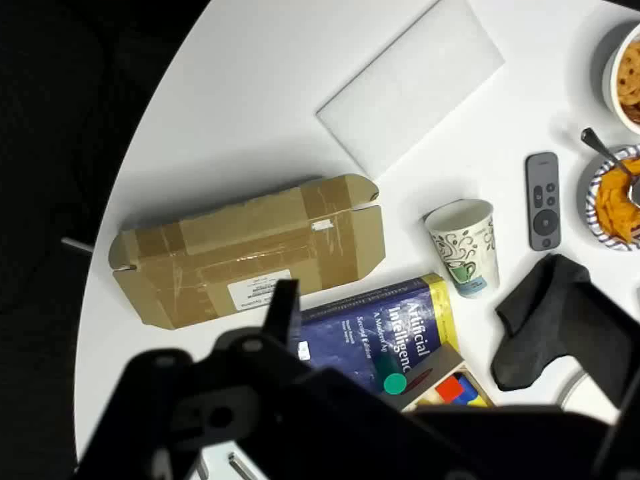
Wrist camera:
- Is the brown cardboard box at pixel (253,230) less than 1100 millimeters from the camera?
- Yes.
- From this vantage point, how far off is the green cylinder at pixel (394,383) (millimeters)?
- Around 636 millimeters.
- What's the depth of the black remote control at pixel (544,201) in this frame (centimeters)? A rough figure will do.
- Around 68 centimeters.
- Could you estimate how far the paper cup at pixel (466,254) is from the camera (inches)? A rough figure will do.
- Around 24 inches.
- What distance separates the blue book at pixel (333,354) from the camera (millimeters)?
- Around 659 millimeters.
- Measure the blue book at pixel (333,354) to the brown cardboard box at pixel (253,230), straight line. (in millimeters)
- Around 219 millimeters.
